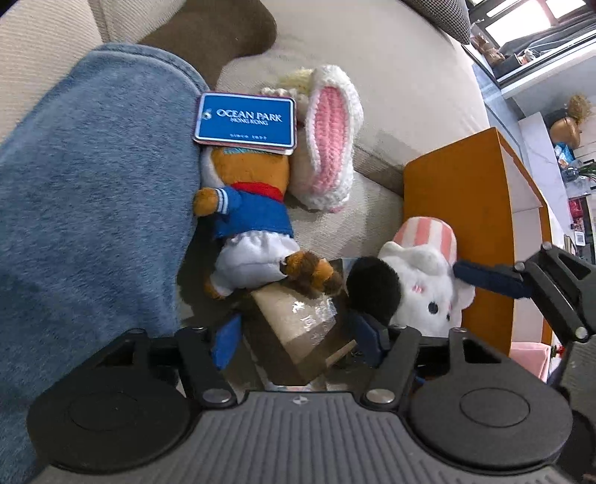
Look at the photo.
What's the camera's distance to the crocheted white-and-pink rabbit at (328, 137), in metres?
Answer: About 0.158 metres
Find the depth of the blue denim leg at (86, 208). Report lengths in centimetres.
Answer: About 7.0 centimetres
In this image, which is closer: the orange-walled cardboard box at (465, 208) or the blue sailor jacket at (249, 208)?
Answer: The blue sailor jacket
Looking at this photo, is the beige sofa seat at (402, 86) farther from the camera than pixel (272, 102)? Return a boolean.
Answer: True
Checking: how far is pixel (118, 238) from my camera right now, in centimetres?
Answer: About 8.1 centimetres
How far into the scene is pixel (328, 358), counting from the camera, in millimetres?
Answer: About 140 millimetres
